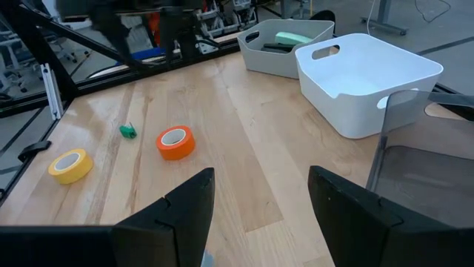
- Lateral offset, tool tip to the yellow roll at 71,166?
- 284 mm to the left
- Lateral offset, tool tip to the orange tape roll at 175,140?
- 117 mm to the left
- Lateral offset, tool tip to the white bin at 349,80?
- 212 mm to the right
